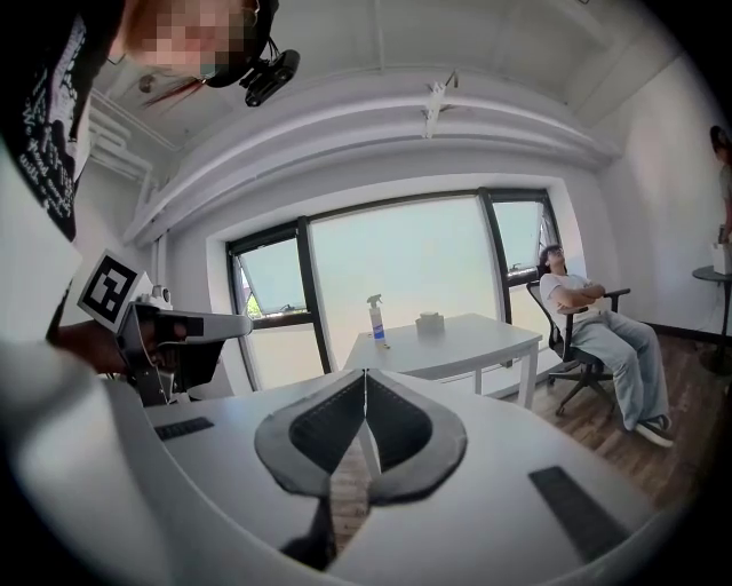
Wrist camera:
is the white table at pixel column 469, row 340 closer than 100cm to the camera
yes
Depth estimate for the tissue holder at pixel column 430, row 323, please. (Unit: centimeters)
88.5
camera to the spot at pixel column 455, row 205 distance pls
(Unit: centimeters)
138.8
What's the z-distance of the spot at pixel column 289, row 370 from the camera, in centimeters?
156.1
